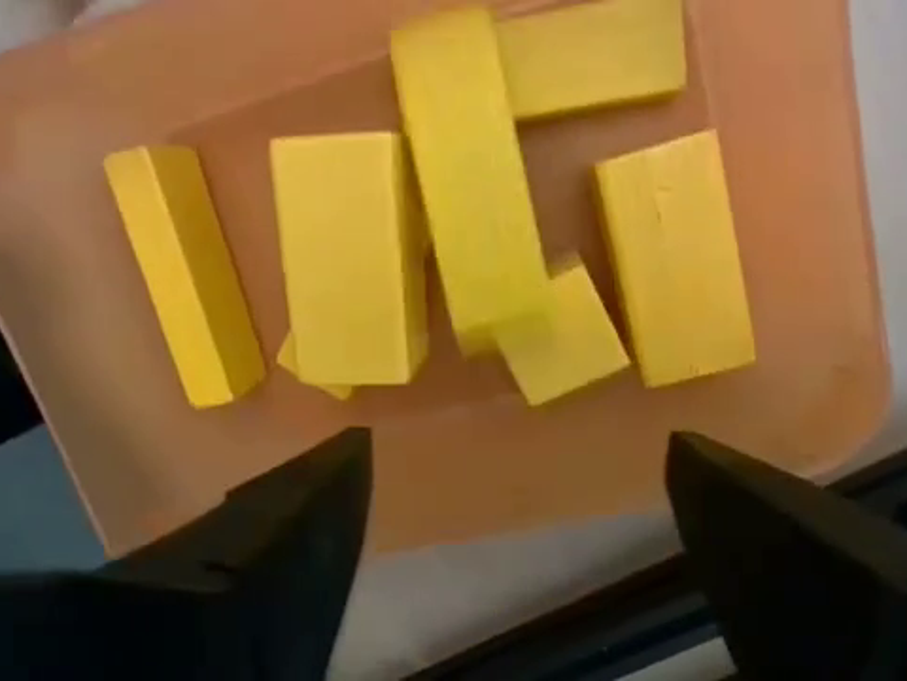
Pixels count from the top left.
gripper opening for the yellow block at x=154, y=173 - 2.6 cm
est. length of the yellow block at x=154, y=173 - 7.4 cm
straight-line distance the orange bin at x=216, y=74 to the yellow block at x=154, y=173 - 4.2 cm
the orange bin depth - 18.9 cm
